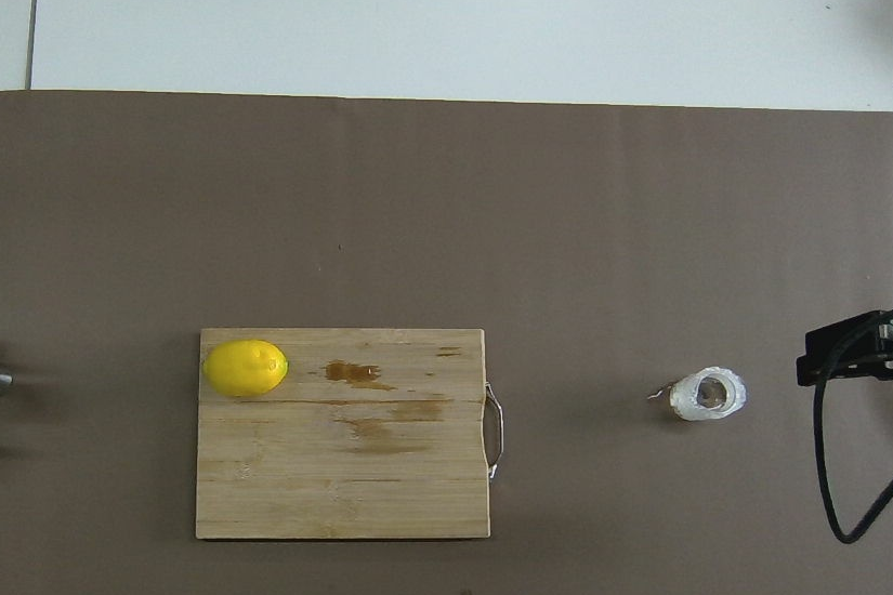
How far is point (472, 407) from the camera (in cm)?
86.3
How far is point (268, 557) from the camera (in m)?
0.853
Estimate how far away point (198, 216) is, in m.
0.907
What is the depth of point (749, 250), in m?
0.910
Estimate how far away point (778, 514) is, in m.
0.862
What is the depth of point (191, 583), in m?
0.849
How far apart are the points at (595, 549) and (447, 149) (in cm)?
51.5
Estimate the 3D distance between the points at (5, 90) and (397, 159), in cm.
49.8
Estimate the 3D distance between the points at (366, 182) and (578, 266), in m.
0.280
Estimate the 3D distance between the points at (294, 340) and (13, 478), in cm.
36.2
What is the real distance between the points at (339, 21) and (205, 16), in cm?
17.2
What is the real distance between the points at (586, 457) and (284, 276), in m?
0.419
